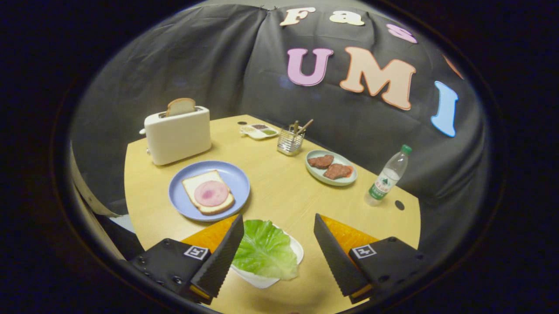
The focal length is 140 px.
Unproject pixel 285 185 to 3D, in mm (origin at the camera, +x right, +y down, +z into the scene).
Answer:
(6, 79, 423)

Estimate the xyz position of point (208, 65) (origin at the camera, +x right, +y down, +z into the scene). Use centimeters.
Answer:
(-48.2, -72.0, 61.7)

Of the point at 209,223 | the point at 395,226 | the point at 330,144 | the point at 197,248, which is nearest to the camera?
the point at 197,248

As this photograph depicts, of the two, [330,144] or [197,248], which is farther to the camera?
[330,144]

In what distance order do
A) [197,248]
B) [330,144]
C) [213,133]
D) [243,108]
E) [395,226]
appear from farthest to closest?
[243,108] → [330,144] → [213,133] → [395,226] → [197,248]

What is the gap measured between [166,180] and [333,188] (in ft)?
1.741

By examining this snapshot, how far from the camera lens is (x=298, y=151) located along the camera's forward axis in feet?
1.931

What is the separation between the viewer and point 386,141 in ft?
1.811

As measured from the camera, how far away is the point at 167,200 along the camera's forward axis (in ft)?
0.884

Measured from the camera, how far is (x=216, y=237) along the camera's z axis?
0.088 metres

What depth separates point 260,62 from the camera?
754 millimetres

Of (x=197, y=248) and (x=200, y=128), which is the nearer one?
(x=197, y=248)

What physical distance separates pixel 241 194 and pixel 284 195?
12.0 centimetres

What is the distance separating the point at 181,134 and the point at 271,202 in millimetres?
350

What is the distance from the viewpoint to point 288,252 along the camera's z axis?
225mm

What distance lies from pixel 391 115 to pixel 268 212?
2.218ft

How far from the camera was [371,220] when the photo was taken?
334 millimetres

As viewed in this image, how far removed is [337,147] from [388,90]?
455mm

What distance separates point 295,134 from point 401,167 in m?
0.366

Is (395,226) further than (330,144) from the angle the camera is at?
No

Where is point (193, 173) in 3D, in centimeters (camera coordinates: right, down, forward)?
(-25.8, 3.5, 35.1)

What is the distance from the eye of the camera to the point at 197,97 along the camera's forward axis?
71.8 cm

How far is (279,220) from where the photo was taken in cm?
31.6
